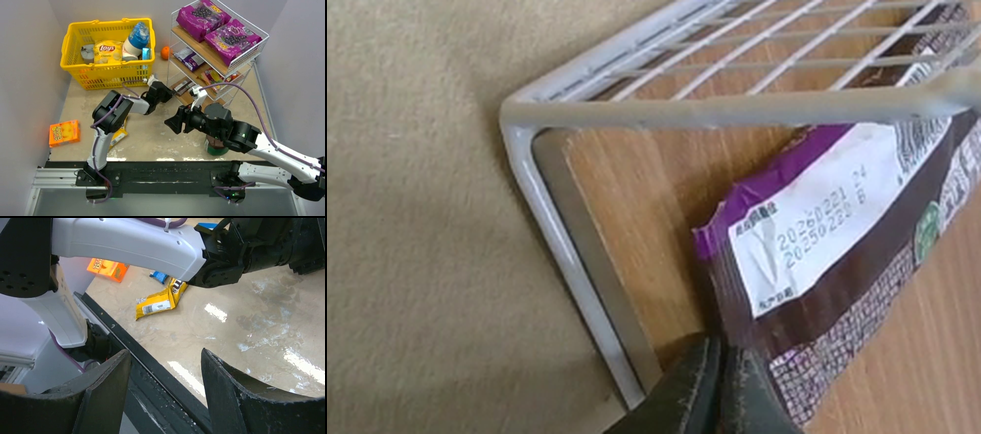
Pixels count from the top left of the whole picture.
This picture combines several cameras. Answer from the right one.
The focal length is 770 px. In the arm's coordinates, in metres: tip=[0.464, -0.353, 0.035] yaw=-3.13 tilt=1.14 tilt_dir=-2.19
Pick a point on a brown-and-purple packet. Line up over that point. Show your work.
Brown-and-purple packet: pixel (850, 253)
Going straight down, the gripper lands at: (653, 354)
Error right in the picture ≈ 0.029 m
Error up in the picture ≈ 0.022 m
Picture right, in the arm's axes = (cos(yaw), sin(yaw)) = (cos(-3.13), sin(-3.13)) = (-1.000, -0.012)
Picture up, in the arm's axes = (-sin(yaw), cos(yaw)) = (0.012, -1.000)
Move = error right · picture right + error up · picture up = 0.029 · (-1.000, -0.012) + 0.022 · (0.012, -1.000) = (-0.029, -0.022) m
Goal = tip + move = (0.464, -0.353) + (-0.029, -0.022) = (0.435, -0.375) m
Length of the move = √((-0.029)² + (-0.022)²) = 0.036 m
Already lined up (within 0.02 m)? 0.036 ≥ 0.02, so no
